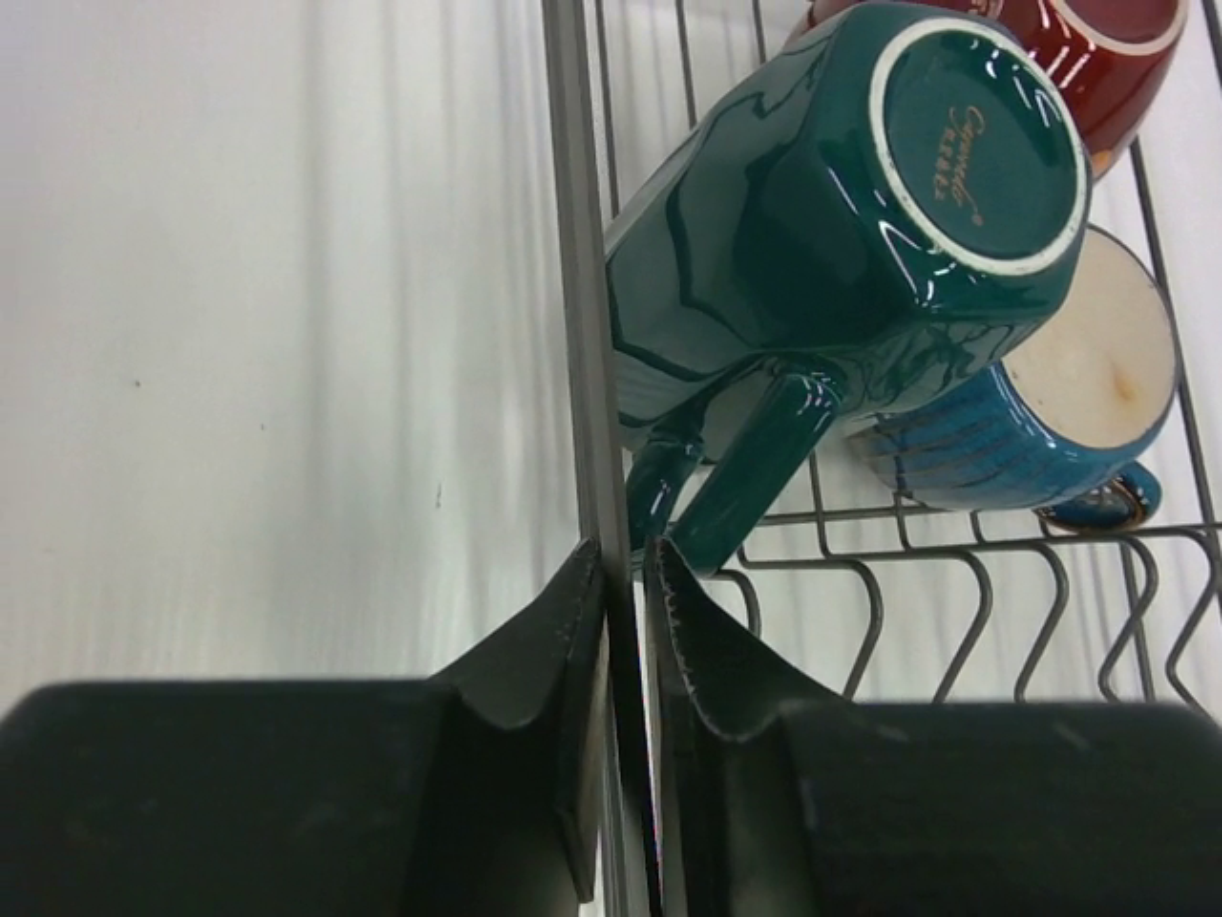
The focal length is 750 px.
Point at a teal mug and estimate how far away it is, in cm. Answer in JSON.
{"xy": [863, 228], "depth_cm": 11.8}
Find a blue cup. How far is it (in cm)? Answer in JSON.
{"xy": [1045, 434], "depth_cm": 18.5}
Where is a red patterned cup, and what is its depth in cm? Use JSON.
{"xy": [1104, 52], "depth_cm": 18.7}
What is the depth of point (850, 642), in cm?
25.5
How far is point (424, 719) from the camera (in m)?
0.038
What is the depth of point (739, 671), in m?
0.081
